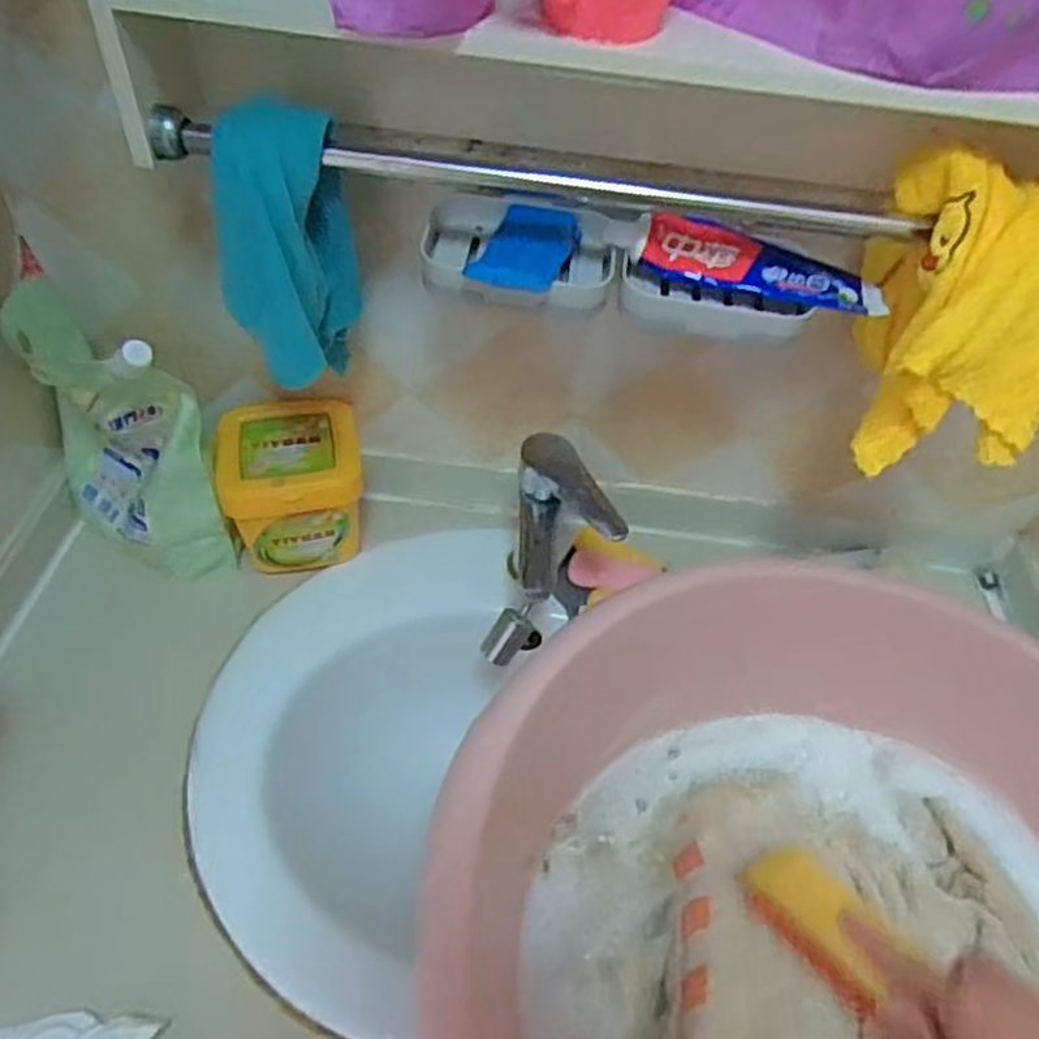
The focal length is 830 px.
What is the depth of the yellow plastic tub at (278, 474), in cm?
74.0
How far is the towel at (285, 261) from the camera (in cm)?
54.4
